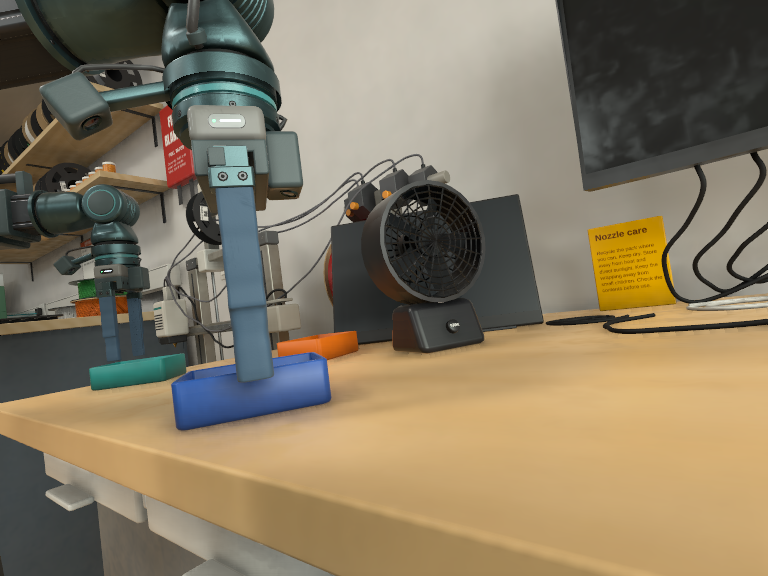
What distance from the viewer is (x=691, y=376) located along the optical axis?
0.201 meters

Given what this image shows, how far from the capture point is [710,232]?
67.1 cm

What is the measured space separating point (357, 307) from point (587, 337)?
32.6 centimetres

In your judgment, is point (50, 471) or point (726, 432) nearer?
point (726, 432)

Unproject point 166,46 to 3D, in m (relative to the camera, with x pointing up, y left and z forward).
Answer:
(0.141, 0.127, 0.250)

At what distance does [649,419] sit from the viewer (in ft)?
0.491

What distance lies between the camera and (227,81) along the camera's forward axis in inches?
9.61

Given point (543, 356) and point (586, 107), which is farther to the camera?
point (586, 107)

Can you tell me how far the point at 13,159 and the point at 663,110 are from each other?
260.8 cm

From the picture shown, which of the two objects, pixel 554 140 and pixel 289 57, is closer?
pixel 554 140

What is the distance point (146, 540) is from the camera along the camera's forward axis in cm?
87.2

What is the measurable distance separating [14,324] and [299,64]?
3.468 feet

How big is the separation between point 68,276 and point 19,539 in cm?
151.1

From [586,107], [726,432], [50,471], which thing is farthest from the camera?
[586,107]

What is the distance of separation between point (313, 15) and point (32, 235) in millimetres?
873

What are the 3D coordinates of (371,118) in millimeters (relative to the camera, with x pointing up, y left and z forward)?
(416, 31, 1048)

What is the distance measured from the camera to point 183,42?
0.244 meters

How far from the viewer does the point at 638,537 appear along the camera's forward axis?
0.084m

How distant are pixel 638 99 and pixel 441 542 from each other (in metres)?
0.569

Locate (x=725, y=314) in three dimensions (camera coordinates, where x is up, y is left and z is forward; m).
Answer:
(-0.026, -0.335, 0.419)

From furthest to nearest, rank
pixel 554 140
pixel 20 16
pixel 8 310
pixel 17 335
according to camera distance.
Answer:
pixel 8 310 > pixel 17 335 > pixel 554 140 > pixel 20 16

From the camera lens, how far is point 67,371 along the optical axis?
125.7 centimetres

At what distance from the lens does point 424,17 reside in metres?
0.951
